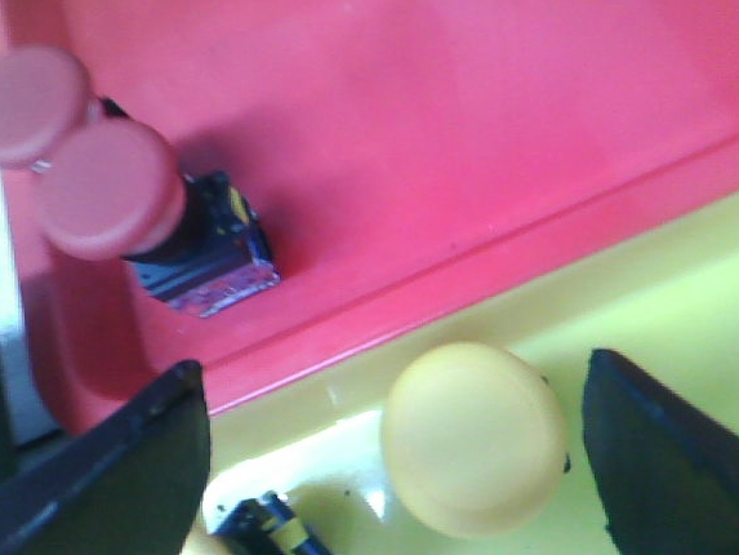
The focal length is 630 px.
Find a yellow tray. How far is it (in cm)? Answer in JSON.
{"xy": [700, 297], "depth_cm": 20.3}
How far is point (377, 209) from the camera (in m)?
0.23
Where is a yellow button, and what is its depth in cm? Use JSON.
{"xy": [475, 425], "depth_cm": 13.1}
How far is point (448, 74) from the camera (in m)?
0.25
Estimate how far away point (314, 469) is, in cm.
20.8
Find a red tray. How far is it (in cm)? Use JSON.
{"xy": [445, 116], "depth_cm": 24.0}
